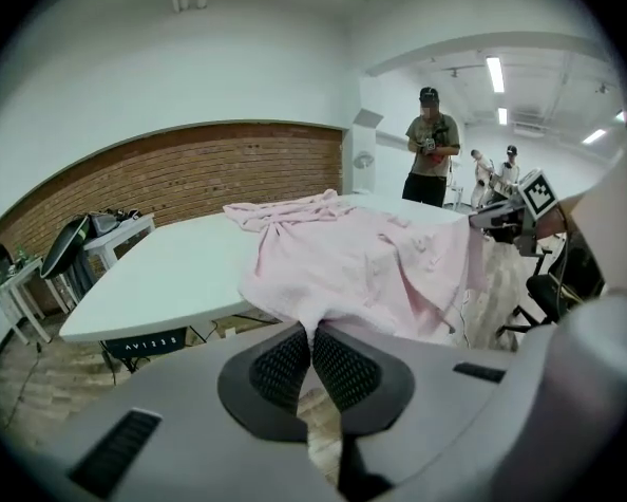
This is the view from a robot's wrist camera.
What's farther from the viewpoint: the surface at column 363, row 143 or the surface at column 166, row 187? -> the surface at column 363, row 143
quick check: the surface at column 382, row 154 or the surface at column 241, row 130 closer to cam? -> the surface at column 241, row 130
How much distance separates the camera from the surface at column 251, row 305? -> around 0.181 m
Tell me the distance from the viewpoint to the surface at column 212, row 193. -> around 1.270 m
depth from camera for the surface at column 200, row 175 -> around 1.149 m
